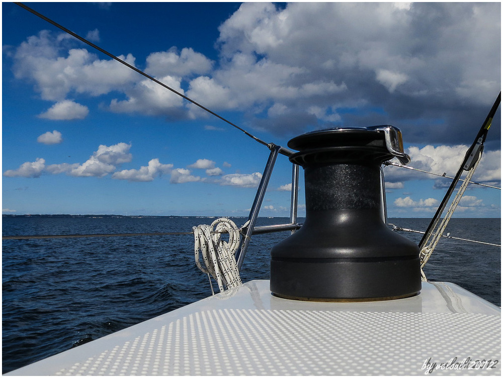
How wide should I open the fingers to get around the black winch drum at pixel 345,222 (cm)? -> Roughly 13.5 centimeters
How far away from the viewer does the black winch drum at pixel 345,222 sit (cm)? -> Roughly 61.8 centimeters
